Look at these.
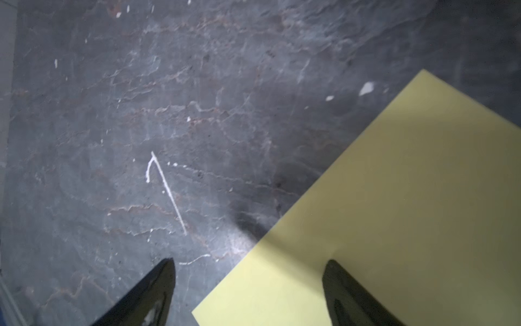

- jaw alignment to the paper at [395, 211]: right: 68 mm, up: 31 mm
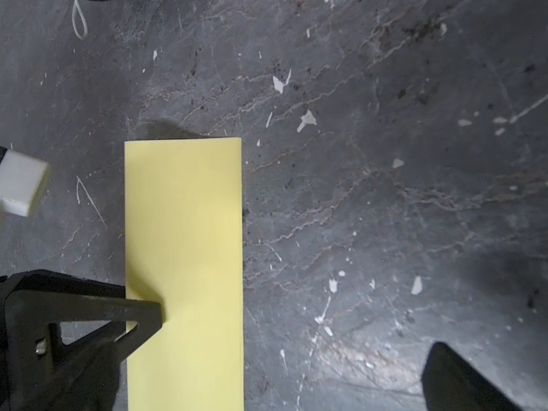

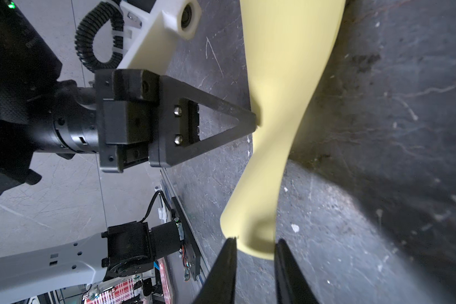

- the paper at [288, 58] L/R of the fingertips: right
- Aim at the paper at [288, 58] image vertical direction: up
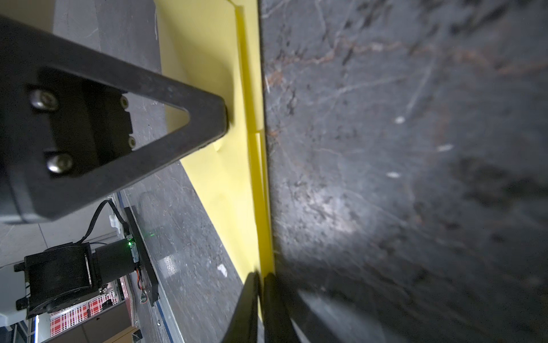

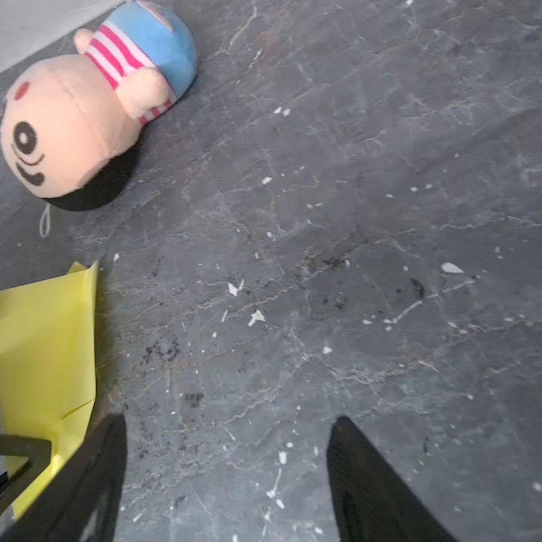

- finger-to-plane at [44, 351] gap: 201 mm
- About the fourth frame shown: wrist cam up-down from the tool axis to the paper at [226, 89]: up: 79 mm
